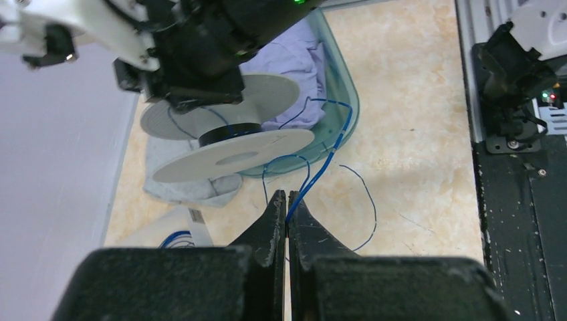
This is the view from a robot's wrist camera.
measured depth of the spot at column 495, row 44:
35.9 centimeters
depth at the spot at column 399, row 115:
50.6 centimeters
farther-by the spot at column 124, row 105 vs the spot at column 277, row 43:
20.0 centimeters
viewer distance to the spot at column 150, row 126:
33.3 centimeters
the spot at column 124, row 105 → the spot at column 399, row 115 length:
63.3 centimeters
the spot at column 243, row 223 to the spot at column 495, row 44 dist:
46.6 centimeters
